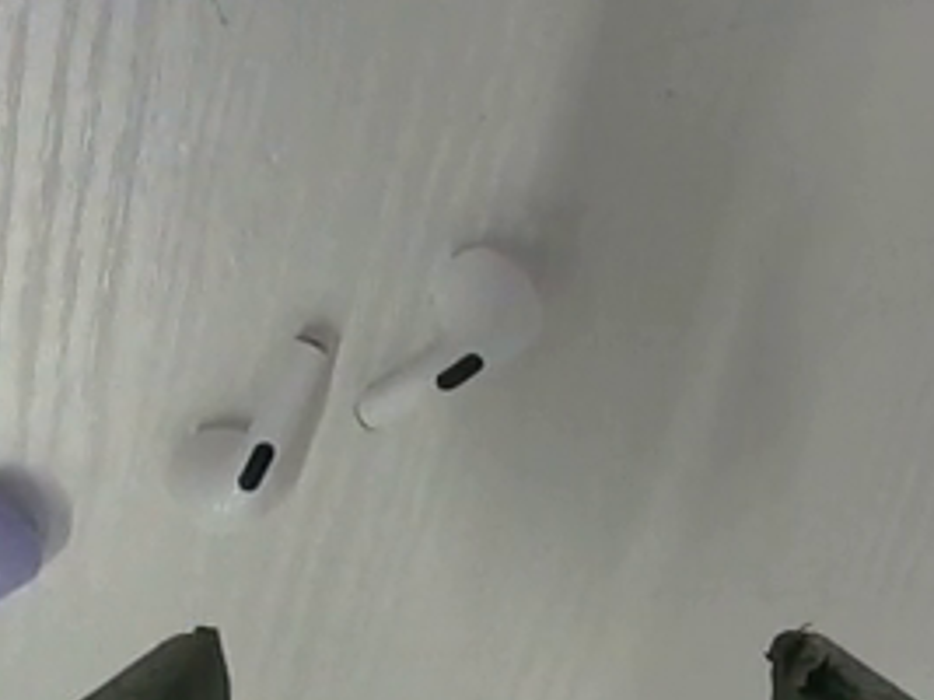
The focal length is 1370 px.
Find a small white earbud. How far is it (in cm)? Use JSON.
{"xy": [229, 474], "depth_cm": 20.4}
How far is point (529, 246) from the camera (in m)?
0.199
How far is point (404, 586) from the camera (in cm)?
21.9
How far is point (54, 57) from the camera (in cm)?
18.9
